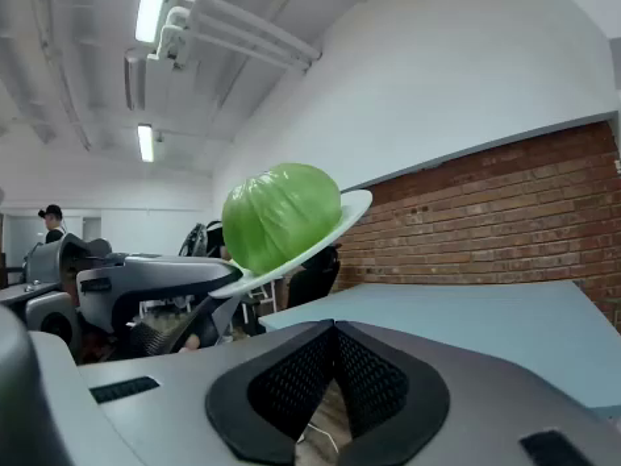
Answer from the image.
Measured from the camera, the cabbage is 10.7 centimeters away.
The real-world length of the cabbage comes to approximately 8.0 centimeters.
